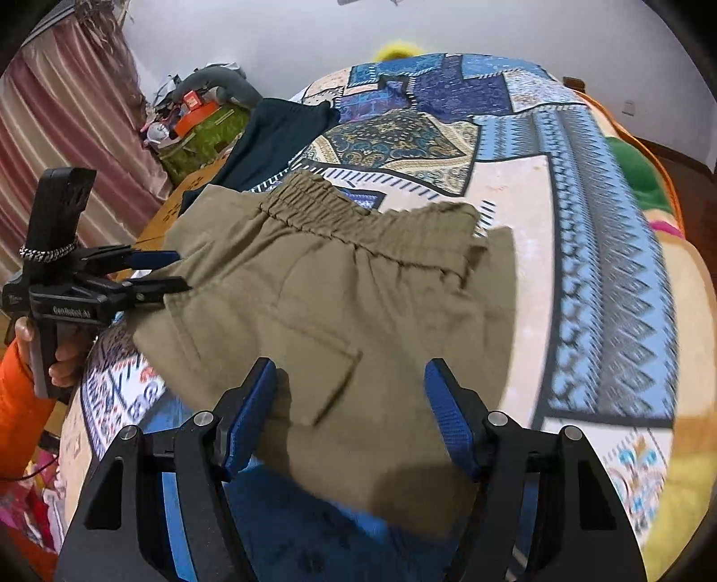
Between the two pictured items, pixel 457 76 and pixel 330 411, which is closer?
pixel 330 411

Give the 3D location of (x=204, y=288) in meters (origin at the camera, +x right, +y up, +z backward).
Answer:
(-0.093, 0.005, -0.158)

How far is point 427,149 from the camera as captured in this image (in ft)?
0.962

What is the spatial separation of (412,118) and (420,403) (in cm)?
36.6

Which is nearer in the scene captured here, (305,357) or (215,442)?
(215,442)

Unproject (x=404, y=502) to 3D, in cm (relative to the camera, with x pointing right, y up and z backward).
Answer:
(2.1, -8.1, -8.6)

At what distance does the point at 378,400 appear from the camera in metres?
0.113

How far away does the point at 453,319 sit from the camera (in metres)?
0.132

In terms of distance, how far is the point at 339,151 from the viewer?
305 millimetres

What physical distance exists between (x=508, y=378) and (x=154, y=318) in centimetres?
21.4

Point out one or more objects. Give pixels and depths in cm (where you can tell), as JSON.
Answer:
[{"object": "pink curtain", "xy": [67, 134]}, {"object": "cluttered green box", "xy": [202, 134], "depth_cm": 117.2}, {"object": "flapped pocket", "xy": [314, 358], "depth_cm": 12.4}]

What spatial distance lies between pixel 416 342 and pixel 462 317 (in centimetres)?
2.7

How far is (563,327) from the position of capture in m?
0.124

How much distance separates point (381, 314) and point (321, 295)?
3.3 cm

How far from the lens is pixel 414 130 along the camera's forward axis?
30.5 centimetres

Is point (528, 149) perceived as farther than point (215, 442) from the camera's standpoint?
Yes

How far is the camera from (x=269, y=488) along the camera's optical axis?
9.6 cm

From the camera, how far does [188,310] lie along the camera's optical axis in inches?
5.69
